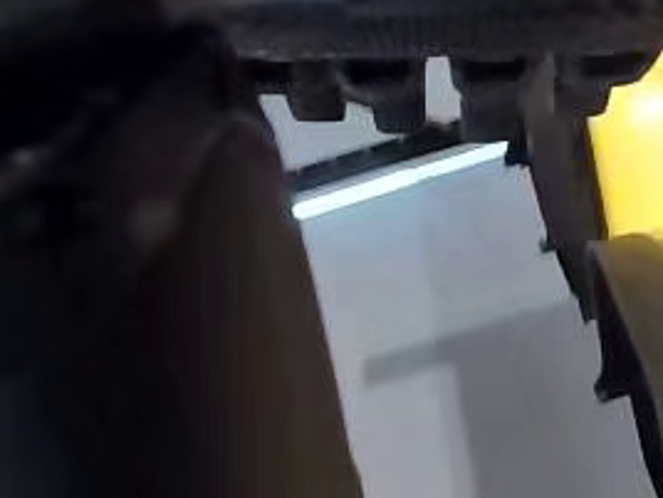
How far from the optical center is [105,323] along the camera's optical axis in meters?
0.051

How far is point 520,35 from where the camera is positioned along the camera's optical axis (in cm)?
7.1

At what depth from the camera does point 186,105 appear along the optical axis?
0.057 m

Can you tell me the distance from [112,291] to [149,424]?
0.036 ft

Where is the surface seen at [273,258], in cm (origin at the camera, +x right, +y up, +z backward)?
(-0.5, -0.1, -6.6)

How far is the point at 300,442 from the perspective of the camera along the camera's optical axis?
70mm

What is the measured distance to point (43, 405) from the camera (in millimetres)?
50

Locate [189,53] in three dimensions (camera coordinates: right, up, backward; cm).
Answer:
(-1.2, 1.6, -6.1)

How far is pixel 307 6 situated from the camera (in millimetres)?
63

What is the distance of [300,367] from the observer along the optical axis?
70 millimetres

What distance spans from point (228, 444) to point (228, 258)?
15 mm

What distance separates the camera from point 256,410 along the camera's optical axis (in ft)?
0.215

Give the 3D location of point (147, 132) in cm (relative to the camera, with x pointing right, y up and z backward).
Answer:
(-1.3, 0.8, -5.3)

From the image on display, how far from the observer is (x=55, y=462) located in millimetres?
51

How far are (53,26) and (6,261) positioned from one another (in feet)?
0.067
